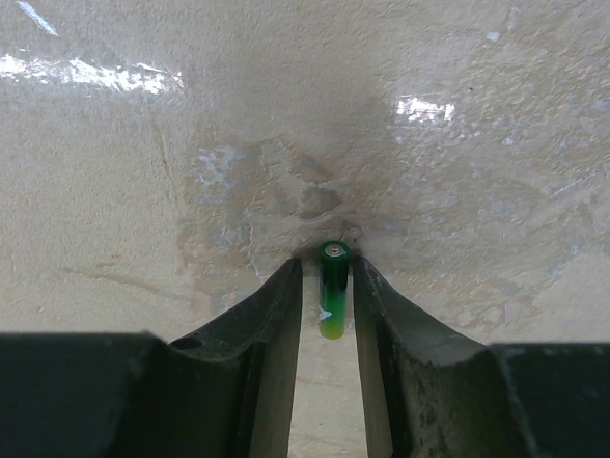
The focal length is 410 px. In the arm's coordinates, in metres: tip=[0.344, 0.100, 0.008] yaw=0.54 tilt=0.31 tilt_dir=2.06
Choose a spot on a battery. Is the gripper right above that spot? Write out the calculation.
Battery: pixel (335, 252)
Going straight down, the gripper lands at: (324, 264)
Offset right in the image: about 0.003 m
Offset up in the image: about 0.010 m
Image right, in the arm's axes = (cos(yaw), sin(yaw)) = (cos(0.54), sin(0.54)) = (0.858, 0.514)
Image up, in the arm's axes = (-sin(yaw), cos(yaw)) = (-0.514, 0.858)
Move = offset right * image right + offset up * image up = 0.003 * (0.858, 0.514) + 0.010 * (-0.514, 0.858) = (-0.003, 0.010) m
Target = tip + move = (0.344, 0.100) + (-0.003, 0.010) = (0.341, 0.110) m
Distance to move = sqrt((-0.003)^2 + 0.010^2) = 0.010 m
Lined up (within 0.02 m)? 0.010 < 0.02, so yes
